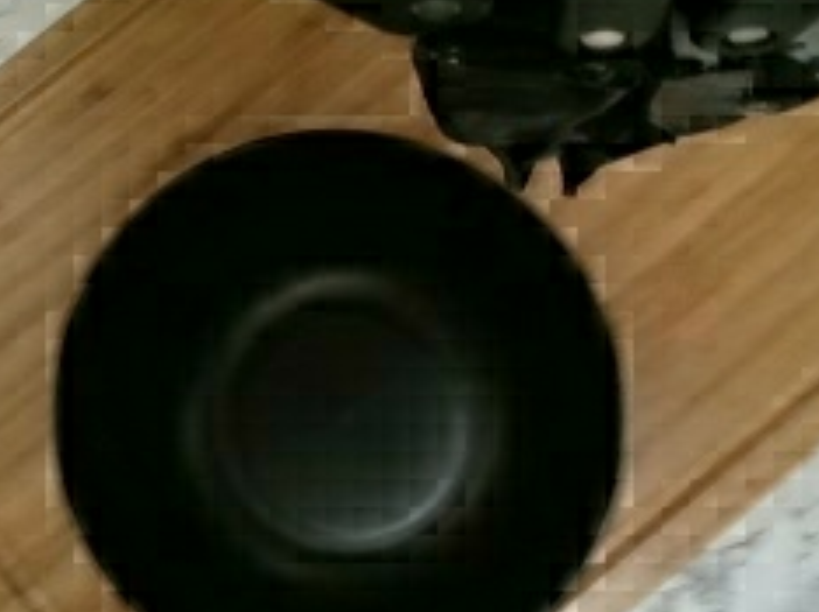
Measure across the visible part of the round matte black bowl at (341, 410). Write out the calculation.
True span ≈ 16.5 cm
Edges: (57, 417), (621, 417)
Span in the image = 621 − 57 = 564 px
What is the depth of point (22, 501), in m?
0.380
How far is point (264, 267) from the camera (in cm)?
37.2
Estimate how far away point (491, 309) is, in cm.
36.4
